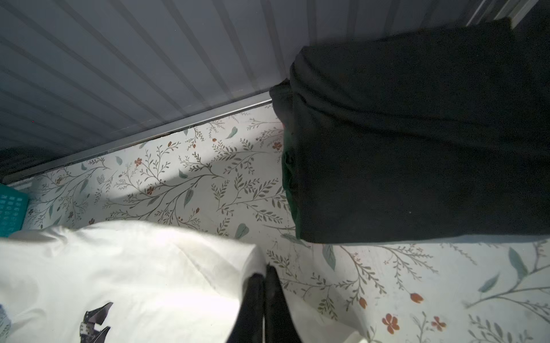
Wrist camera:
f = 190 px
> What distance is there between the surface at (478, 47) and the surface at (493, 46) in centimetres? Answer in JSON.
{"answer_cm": 1.3}
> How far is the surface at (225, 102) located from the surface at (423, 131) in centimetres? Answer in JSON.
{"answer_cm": 33.6}
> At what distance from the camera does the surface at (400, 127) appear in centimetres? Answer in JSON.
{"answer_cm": 19.0}
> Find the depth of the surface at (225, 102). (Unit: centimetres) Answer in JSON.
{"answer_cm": 40.5}
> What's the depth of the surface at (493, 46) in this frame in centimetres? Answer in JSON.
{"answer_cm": 20.3}
